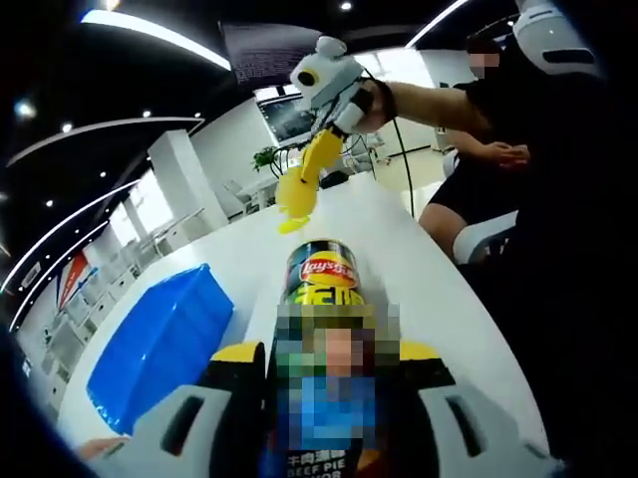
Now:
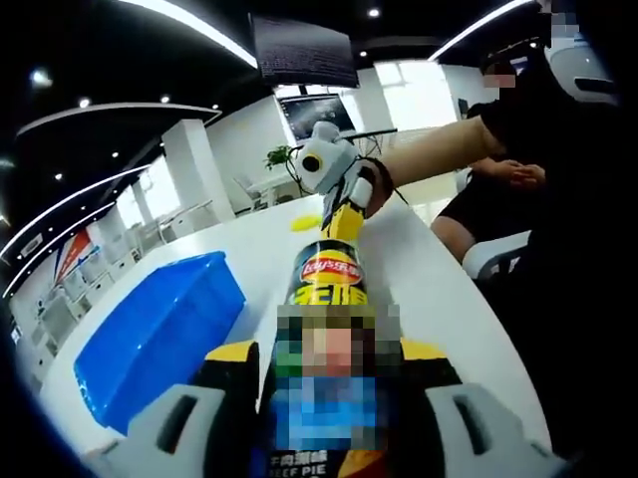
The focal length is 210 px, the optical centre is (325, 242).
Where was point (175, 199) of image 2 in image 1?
[167, 211]
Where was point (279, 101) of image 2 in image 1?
[258, 104]
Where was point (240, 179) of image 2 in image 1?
[229, 185]
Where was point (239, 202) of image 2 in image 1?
[231, 207]
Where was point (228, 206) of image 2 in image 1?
[220, 212]
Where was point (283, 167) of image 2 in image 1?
[269, 170]
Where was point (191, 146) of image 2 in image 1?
[178, 157]
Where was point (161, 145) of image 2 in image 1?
[148, 159]
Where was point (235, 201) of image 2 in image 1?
[227, 207]
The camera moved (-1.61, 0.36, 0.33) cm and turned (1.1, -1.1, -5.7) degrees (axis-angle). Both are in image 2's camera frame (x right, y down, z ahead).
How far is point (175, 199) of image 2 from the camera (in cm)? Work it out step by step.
Same point in image 1: (167, 211)
Lens distortion: too large to triangulate
Depth by eye ~ 384.7 cm
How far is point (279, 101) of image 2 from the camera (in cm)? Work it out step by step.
Same point in image 1: (258, 104)
Lens distortion: too large to triangulate
Depth by eye ~ 70.7 cm
